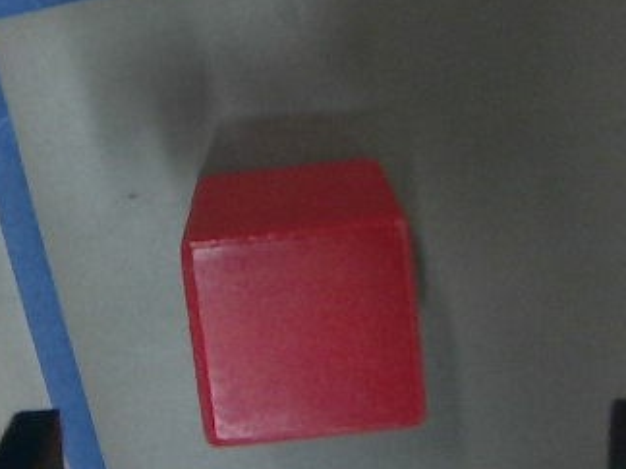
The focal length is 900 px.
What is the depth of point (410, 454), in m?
0.25
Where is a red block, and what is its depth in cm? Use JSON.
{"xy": [296, 253], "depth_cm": 18.9}
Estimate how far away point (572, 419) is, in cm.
24.9
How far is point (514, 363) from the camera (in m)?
0.25
